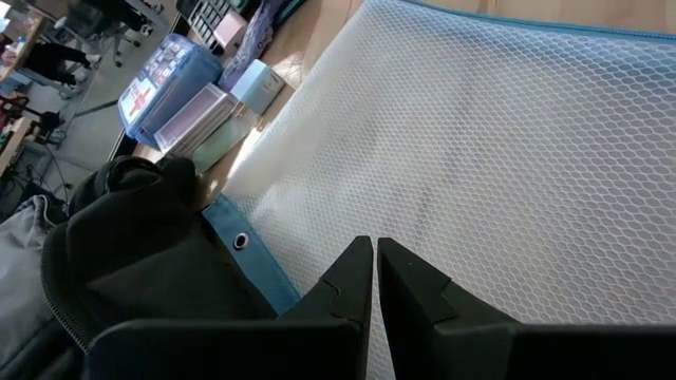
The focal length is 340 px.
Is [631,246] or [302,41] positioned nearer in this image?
[631,246]

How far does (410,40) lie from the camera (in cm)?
26.6

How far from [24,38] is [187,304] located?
470.3 centimetres

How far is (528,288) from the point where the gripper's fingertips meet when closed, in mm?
98

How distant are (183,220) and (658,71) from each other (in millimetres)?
287

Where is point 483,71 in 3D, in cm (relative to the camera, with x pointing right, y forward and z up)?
(9.2, 21.9, 7.8)

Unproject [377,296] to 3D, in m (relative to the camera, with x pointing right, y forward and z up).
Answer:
(0.010, 0.093, -0.028)

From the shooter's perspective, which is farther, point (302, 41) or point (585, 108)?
point (302, 41)

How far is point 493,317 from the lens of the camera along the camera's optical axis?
0.197 ft

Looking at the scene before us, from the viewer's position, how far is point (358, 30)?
12.06 inches

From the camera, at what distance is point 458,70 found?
0.754ft

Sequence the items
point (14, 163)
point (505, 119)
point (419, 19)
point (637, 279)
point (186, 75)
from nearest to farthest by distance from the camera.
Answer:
point (637, 279), point (505, 119), point (419, 19), point (186, 75), point (14, 163)

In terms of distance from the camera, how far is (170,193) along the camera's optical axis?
0.253 metres

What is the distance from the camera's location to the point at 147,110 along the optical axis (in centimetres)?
39.1

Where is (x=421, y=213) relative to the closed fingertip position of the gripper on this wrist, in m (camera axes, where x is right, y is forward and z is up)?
(0.039, 0.097, 0.006)

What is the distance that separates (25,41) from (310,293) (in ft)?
15.628

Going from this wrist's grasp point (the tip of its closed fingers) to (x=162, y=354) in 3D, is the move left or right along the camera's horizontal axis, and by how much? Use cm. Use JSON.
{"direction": "left", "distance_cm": 2.8}

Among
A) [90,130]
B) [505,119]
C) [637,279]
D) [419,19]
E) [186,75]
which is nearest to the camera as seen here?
[637,279]

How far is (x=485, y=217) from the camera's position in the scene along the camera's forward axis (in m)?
0.184

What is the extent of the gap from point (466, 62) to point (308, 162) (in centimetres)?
13.7

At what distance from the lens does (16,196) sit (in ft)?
8.110

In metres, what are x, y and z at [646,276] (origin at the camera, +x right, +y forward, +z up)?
(0.126, 0.139, -0.034)

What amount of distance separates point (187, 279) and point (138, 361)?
0.546 ft

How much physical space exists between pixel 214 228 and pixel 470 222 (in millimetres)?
223

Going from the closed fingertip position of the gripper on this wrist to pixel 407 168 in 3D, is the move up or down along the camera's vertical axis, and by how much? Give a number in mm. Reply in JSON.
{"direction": "up", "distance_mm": 35}

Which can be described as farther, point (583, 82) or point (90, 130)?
point (90, 130)

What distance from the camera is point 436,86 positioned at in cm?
23.5
